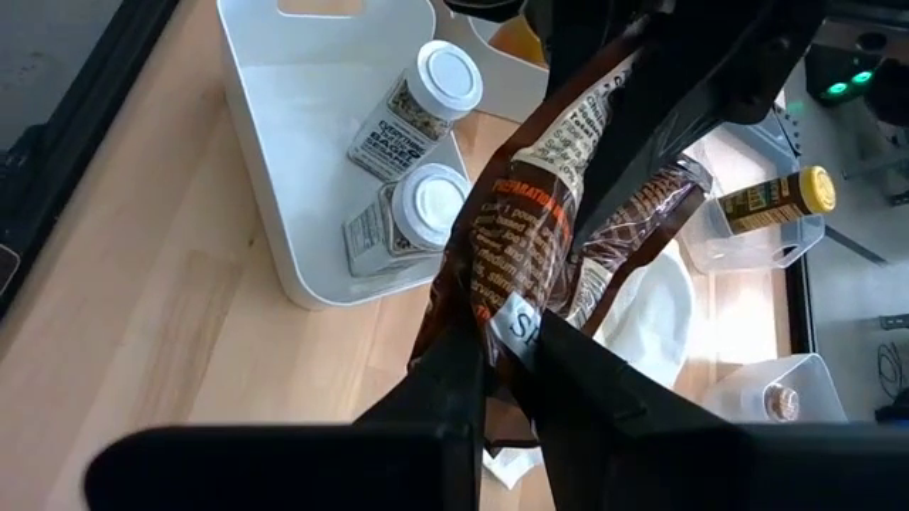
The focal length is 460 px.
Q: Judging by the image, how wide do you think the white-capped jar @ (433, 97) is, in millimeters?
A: I'd put it at 43 millimeters.
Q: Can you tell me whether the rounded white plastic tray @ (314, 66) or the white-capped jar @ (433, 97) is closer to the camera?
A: The closer one is the white-capped jar.
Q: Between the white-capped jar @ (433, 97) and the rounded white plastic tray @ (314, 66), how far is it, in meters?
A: approx 0.142 meters
